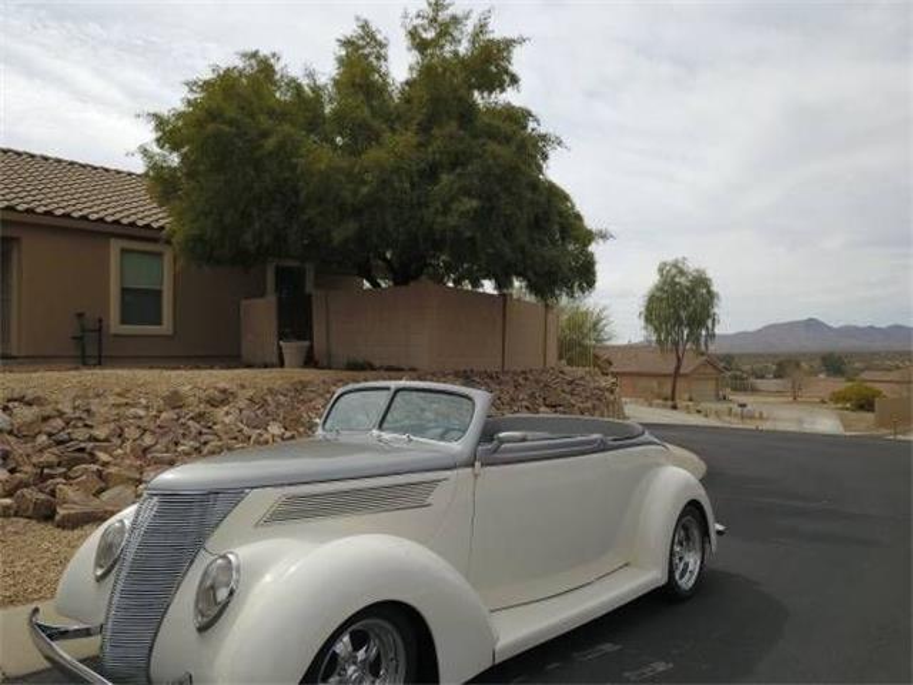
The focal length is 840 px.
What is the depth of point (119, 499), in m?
7.555
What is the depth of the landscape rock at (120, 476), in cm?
791.0
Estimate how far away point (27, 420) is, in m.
8.695
